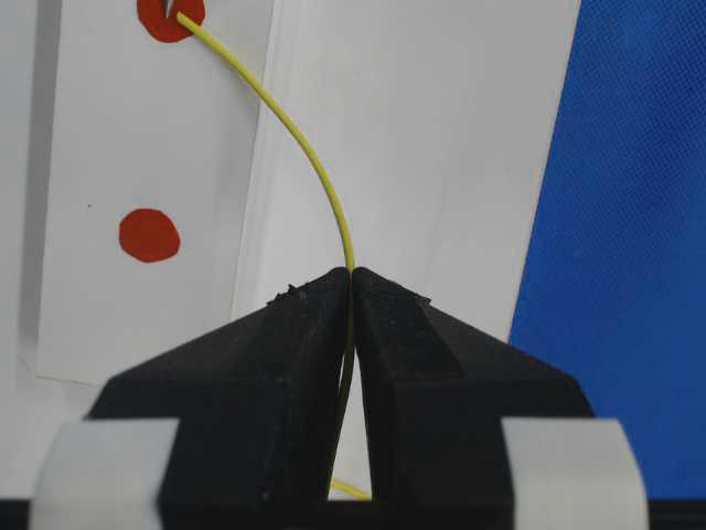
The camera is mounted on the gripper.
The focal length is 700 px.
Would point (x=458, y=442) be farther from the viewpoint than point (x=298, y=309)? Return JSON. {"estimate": false}
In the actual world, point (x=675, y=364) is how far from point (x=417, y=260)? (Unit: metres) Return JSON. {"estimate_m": 0.097}
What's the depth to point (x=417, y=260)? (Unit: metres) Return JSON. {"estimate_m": 0.227}
